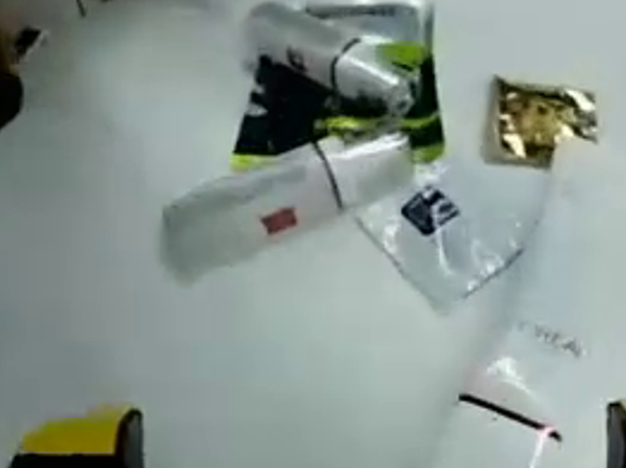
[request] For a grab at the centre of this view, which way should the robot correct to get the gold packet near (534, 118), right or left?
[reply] right
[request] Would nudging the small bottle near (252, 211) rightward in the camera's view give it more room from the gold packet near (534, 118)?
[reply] no
